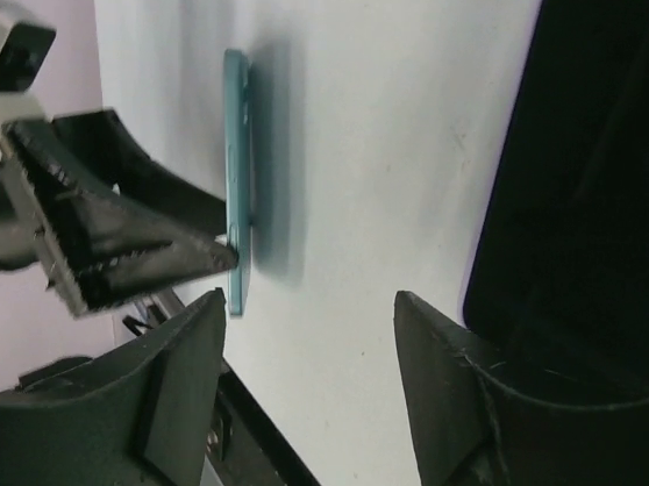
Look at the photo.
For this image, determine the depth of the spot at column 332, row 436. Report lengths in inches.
~11.4 in
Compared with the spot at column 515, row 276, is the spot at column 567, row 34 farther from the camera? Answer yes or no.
no
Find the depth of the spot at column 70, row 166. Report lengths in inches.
~8.5 in
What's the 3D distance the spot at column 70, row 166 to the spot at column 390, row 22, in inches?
~6.4 in
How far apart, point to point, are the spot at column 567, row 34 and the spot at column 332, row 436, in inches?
~9.9 in
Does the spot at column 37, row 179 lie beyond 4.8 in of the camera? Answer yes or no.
yes
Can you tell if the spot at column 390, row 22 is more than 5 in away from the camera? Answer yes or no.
yes
